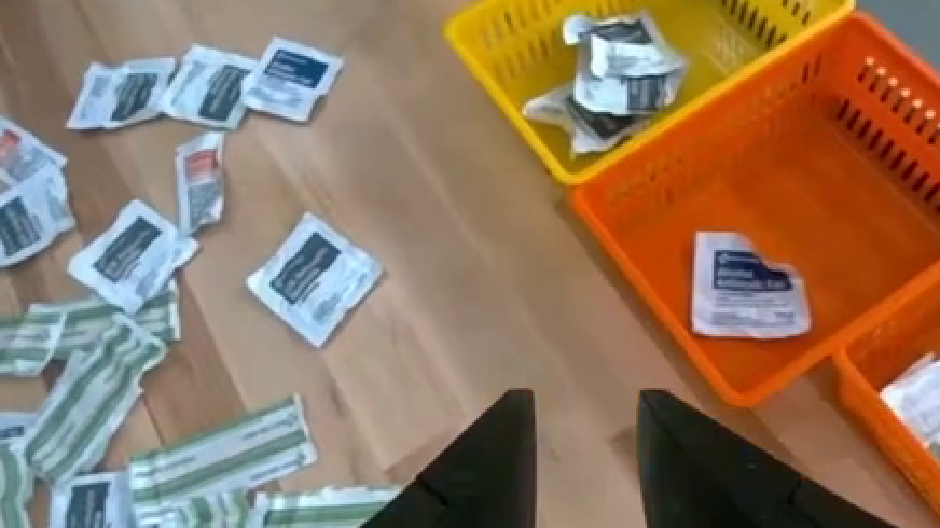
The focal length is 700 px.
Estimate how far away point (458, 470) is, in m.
0.08
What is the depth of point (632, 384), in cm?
31.3
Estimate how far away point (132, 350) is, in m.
0.35
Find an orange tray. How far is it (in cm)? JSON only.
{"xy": [915, 164], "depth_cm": 31.1}
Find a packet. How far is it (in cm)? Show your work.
Pixel: (744, 285)
Edge pixels: (694, 283), (806, 288)
Size in the image = sqrt((806 - 694)^2 + (288 - 283)^2) = 112 px
True size: about 4.8 cm
Distance from the camera = focal length * true size / size in the image = 700 * 4.8 / 112 = 30.0 cm
